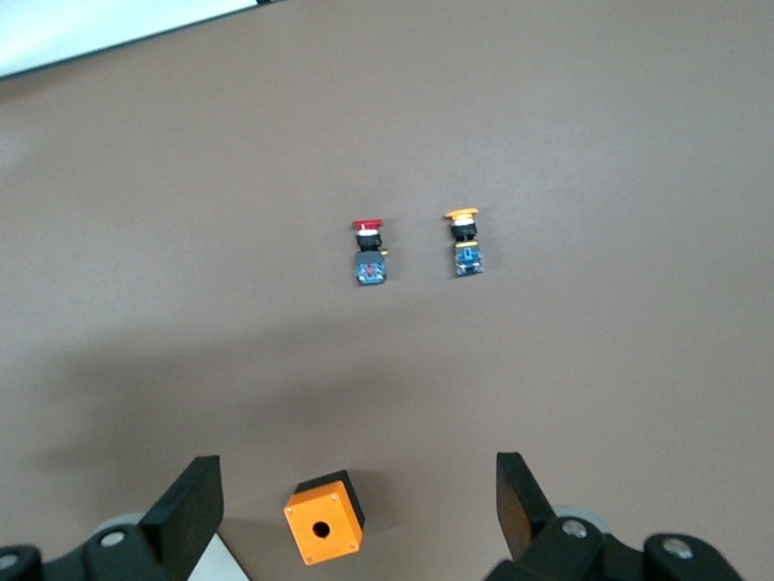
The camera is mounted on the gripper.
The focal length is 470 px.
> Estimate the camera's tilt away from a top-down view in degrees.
8 deg.
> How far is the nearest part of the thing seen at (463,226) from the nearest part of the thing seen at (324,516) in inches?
11.6 in.
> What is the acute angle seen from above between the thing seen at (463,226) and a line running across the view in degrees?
84 deg.
